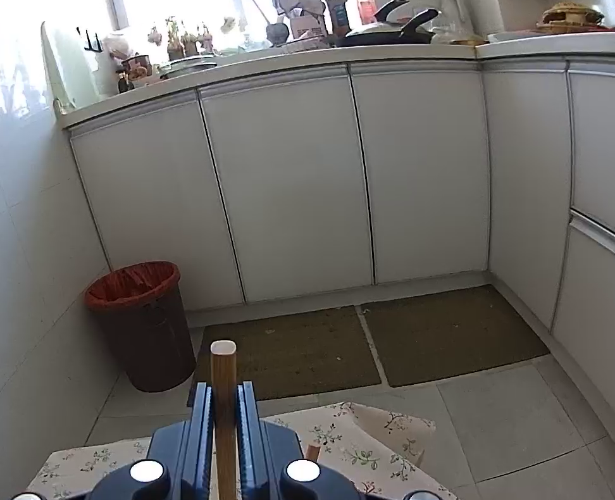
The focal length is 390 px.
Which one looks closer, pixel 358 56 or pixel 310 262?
pixel 358 56

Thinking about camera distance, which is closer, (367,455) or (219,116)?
(367,455)

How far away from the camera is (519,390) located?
0.81 m

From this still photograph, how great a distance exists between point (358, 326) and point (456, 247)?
0.40m

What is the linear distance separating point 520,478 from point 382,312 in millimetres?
685

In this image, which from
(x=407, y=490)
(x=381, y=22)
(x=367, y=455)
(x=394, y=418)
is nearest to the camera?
(x=407, y=490)

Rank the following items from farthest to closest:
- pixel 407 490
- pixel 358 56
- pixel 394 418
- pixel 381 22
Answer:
pixel 381 22, pixel 358 56, pixel 394 418, pixel 407 490

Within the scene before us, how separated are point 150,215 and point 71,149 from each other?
316 millimetres

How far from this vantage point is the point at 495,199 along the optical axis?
1.09 m

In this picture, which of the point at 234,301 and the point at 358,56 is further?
the point at 234,301

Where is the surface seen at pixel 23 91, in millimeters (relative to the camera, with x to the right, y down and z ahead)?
(-674, -432, 727)

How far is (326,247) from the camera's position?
1139mm

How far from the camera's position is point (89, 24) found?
3.690 ft

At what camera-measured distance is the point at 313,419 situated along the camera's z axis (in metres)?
0.47

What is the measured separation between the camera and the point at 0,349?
1.836 ft

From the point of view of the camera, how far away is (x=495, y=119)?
3.226 ft

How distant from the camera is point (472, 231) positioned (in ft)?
3.78

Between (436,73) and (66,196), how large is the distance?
1.07 m

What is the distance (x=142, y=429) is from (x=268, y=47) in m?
1.44

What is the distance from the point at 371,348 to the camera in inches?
41.24

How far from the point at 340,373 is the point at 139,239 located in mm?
688

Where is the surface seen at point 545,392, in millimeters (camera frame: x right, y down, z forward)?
(605, 313, 781)

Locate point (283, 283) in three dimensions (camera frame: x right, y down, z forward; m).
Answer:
(-0.072, 0.102, 1.177)
